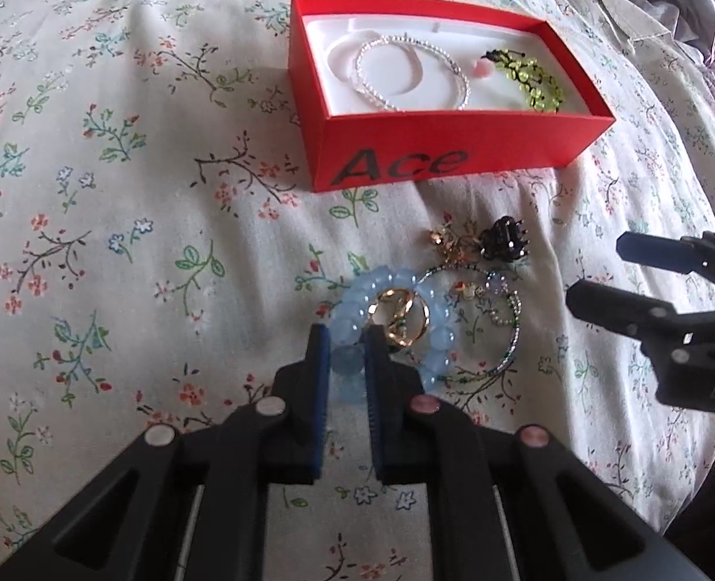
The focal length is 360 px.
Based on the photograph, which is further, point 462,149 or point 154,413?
point 462,149

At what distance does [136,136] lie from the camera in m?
0.15

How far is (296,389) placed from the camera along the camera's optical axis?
0.09 metres

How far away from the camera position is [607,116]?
16.0cm

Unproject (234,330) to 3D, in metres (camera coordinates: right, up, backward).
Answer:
(-0.051, -0.017, -0.145)

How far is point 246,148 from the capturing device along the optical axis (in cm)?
16.4

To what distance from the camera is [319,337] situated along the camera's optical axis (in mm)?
115

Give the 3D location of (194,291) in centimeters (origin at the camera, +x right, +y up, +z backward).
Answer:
(-7.0, -0.2, -14.3)

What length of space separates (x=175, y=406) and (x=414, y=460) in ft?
0.34

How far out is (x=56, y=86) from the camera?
13.9 cm

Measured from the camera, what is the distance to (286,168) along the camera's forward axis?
0.17 meters

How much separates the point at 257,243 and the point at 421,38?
0.15 meters

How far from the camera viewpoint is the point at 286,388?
0.297 feet

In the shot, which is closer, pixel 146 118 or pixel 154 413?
pixel 154 413

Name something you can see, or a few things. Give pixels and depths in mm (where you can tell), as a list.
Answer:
- green bead bracelet (533, 80)
- clear bead bracelet (407, 69)
- light blue bead bracelet (435, 329)
- thin beaded bracelet (500, 340)
- red box (453, 159): 170 mm
- gold ring (399, 315)

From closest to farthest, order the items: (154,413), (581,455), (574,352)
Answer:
(154,413) → (581,455) → (574,352)

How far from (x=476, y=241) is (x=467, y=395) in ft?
0.26

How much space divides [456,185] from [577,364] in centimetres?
12.2
